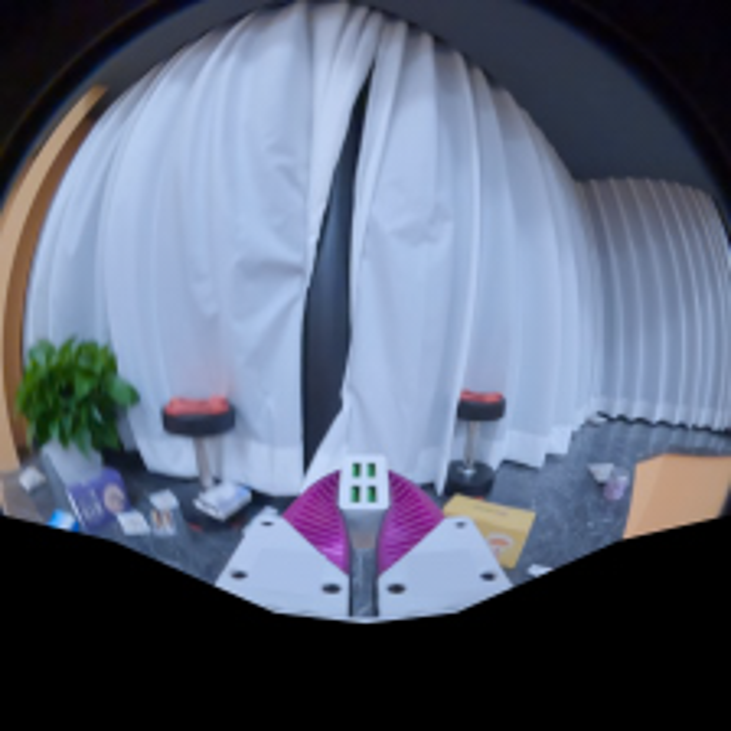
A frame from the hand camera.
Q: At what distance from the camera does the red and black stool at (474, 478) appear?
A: 68.2 cm
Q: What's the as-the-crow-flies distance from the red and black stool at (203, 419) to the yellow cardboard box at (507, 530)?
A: 57.5 cm
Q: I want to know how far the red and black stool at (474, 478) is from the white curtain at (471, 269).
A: 53.0 cm
